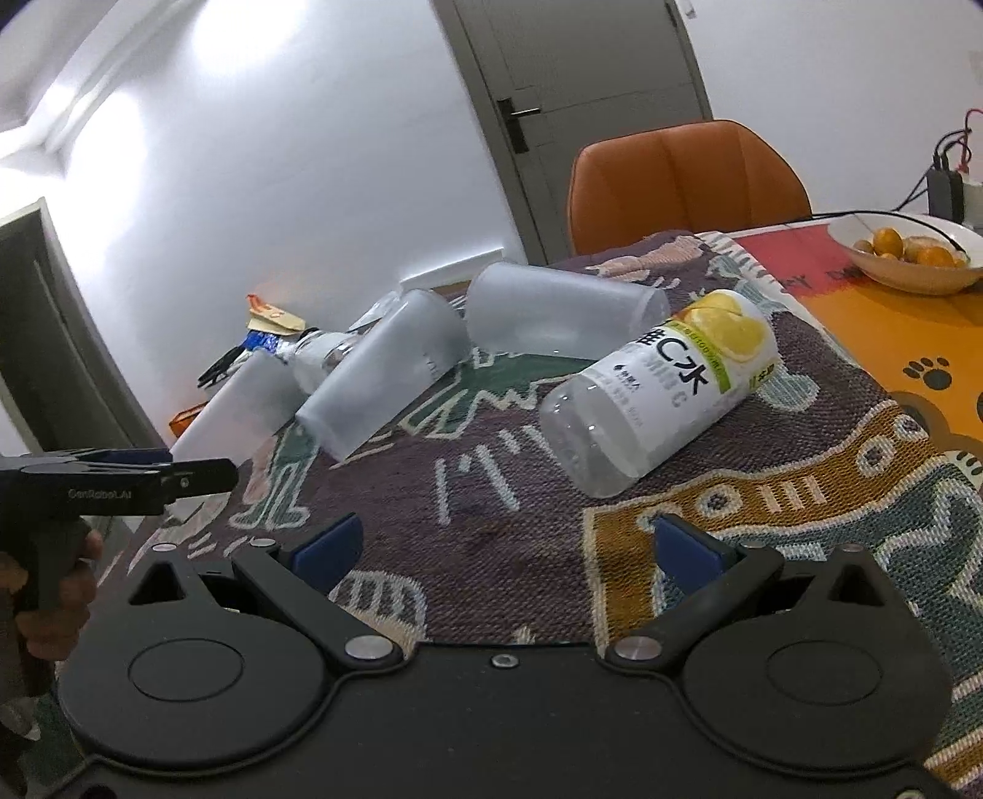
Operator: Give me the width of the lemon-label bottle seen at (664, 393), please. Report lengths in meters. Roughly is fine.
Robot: about 0.06 m
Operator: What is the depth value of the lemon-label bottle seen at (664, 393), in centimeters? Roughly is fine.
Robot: about 20 cm
